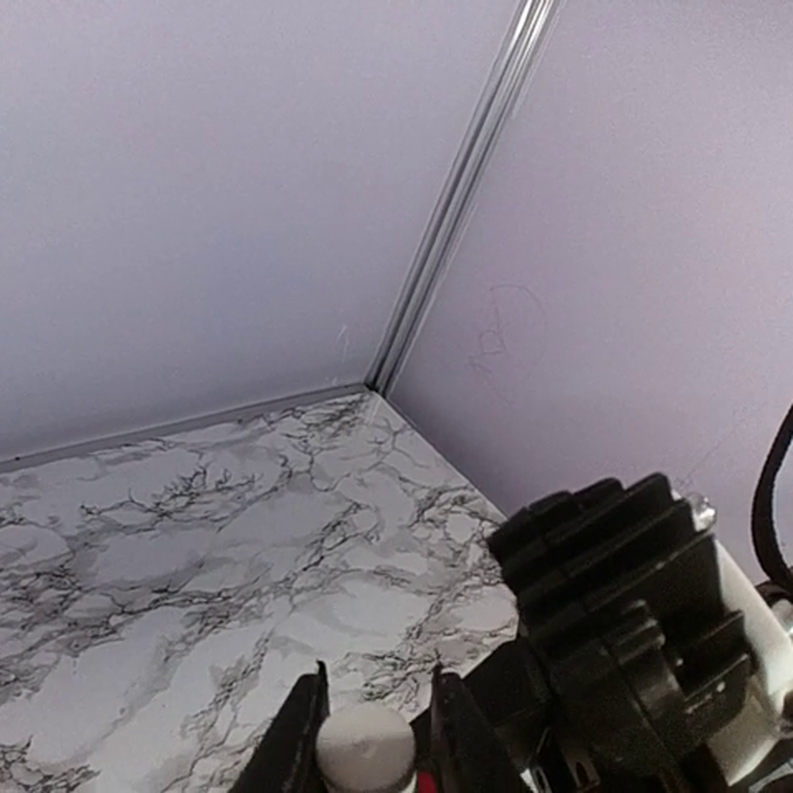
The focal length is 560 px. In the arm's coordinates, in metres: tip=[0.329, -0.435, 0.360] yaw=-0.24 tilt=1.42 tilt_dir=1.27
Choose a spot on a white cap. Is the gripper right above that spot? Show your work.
White cap: pixel (365, 747)
Spot straight below the gripper: (380, 697)
Offset right in the picture ~ -0.004 m
Offset up in the picture ~ -0.012 m
Picture right, in the arm's axes = (cos(yaw), sin(yaw)) = (cos(-0.24), sin(-0.24)) = (0.971, -0.238)
Picture up, in the arm's axes = (-sin(yaw), cos(yaw)) = (0.238, 0.971)
Move = offset right * picture right + offset up * picture up = -0.004 * (0.971, -0.238) + (-0.012) * (0.238, 0.971) = (-0.007, -0.011) m
New position = tip + move = (0.329, -0.435) + (-0.007, -0.011) = (0.322, -0.446) m
Length of the move = sqrt((-0.007)**2 + (-0.011)**2) = 0.013 m
Lined up (within 0.02 m)? 0.013 < 0.02, so yes
